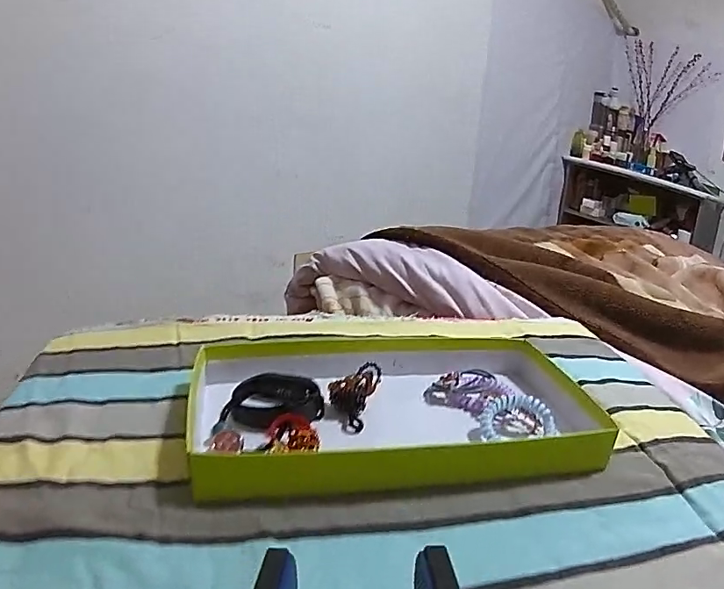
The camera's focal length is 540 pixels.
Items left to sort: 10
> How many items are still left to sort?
There are 10 items left to sort.
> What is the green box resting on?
It is resting on a striped cloth.
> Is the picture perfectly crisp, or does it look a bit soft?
It looks a bit soft and grainy, especially in the finer details.
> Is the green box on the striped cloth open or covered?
It is open at the top, with its contents showing.
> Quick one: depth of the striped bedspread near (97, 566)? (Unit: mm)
The distance between the lens and the striped bedspread near (97, 566) is 219 millimetres.
